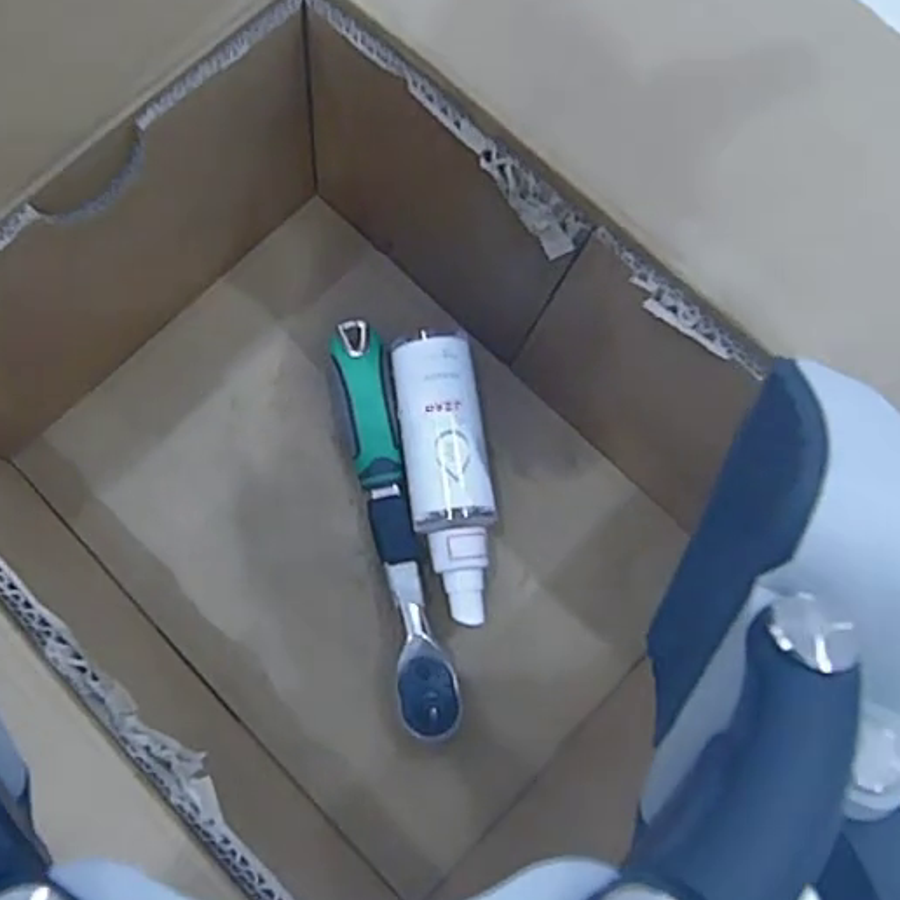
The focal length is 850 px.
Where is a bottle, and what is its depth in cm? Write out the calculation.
Pixel: (433, 374)
Edges: (426, 333), (471, 625)
Span in the image = √((471 - 426)² + (625 - 333)²) = 295 px
Physical span ≈ 13.1 cm
Depth = focal length · physical span / span in the image = 850 · 13.1 / 295 = 37.7 cm
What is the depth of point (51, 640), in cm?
25.8
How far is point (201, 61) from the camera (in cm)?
31.6
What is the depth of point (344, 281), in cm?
45.0
